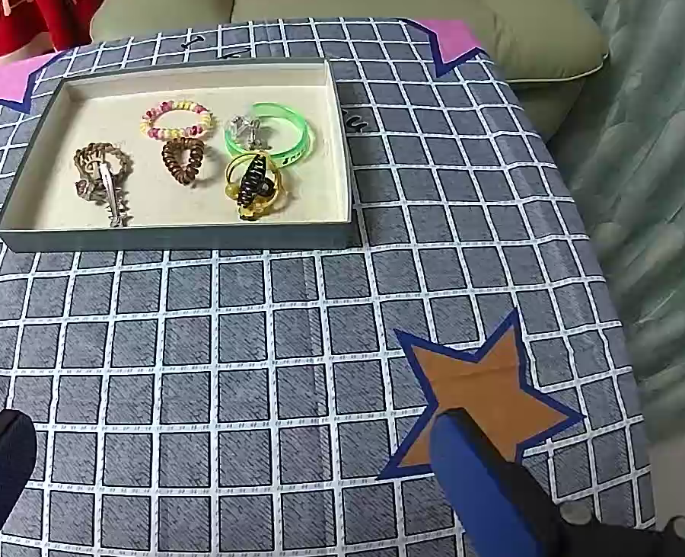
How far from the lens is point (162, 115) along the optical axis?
0.425 metres

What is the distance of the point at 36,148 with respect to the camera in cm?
36.7

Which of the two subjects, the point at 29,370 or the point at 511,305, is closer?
the point at 29,370

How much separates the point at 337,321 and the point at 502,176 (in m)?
0.228

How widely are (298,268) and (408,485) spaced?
0.177 m

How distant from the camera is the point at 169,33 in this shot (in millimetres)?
514

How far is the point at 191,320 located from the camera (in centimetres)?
32.5

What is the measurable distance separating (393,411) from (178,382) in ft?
0.488

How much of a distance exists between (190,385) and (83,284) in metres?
0.125

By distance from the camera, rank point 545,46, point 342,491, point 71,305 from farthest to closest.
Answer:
point 545,46, point 71,305, point 342,491

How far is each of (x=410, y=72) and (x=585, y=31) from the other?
54.3 cm

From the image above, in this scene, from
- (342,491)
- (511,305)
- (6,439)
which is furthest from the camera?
(511,305)

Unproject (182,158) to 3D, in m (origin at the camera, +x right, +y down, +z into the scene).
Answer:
(-0.141, -0.109, 0.395)

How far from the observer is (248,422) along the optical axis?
0.293m

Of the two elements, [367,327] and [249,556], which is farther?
[367,327]

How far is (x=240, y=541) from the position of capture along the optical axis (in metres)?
0.255

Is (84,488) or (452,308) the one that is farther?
(452,308)

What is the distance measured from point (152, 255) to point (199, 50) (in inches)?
11.49

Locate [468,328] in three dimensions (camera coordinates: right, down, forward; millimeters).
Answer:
(97, 37, 347)

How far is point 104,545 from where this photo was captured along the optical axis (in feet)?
0.782

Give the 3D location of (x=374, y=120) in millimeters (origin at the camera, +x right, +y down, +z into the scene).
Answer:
(37, -155, 449)

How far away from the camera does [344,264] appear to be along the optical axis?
36.2 cm

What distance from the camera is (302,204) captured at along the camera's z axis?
0.384 metres
